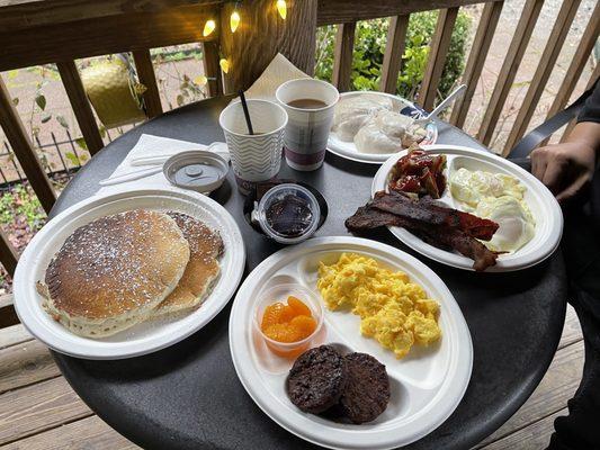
<question>What's the biggest dimension of the white foam plate near (x=142, y=331)? Measure in inches.</question>
<answer>9.5 inches</answer>
<question>Could you tell me the width of the sausage patty near (x=318, y=379)? Measure in inches.</question>
<answer>2.4 inches</answer>
<question>how far apart the plastic cup of mandarin orange near (x=283, y=298) and the clear plastic cup of jam near (x=288, y=214)
Measure in inches.</question>
<answer>3.7 inches</answer>
